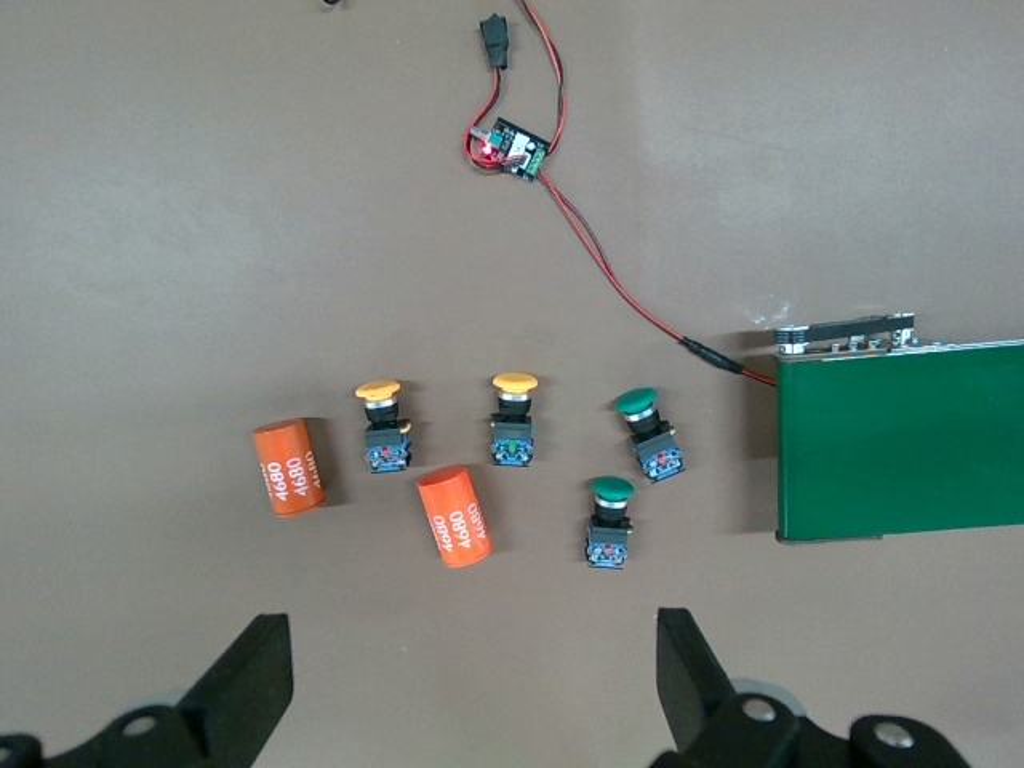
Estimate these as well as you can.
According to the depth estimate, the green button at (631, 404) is 53.7 cm from the camera.
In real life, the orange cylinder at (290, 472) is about 8.1 cm long.
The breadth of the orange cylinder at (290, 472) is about 4.5 cm.
